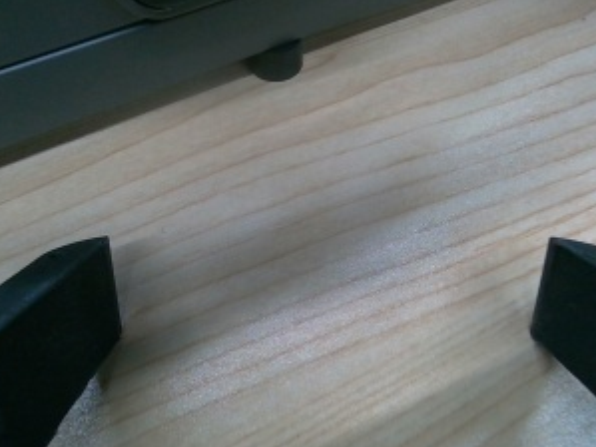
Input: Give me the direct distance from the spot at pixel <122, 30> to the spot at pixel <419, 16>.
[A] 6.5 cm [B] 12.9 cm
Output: B
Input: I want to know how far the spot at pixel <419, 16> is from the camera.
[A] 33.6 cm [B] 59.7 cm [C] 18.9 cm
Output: C
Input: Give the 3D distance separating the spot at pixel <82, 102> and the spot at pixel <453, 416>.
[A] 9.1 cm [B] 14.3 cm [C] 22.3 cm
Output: B
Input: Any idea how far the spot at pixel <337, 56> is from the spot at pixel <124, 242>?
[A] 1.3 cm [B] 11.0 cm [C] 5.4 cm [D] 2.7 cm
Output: B
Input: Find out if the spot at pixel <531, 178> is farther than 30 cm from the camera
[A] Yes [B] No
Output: B
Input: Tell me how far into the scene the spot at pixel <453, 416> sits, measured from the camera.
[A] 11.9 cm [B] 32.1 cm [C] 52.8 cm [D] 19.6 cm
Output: A
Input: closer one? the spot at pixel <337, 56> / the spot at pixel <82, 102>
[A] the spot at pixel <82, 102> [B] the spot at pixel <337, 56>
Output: A
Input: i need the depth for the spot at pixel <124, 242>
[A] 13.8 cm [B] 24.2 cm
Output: A
